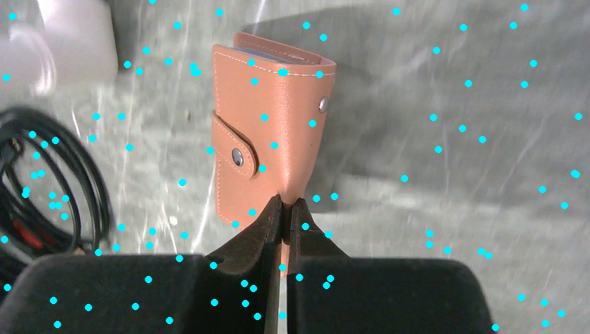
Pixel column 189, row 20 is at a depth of 6.7 in.
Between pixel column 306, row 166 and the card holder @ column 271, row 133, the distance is 0.8 in.
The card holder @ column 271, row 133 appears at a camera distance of 5.2 in.
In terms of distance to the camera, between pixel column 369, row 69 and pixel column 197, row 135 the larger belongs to pixel column 197, row 135.
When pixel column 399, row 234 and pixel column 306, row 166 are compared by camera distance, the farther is pixel column 399, row 234.
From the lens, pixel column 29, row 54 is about 5.9 in away.
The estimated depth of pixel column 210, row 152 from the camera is 7.9 in.
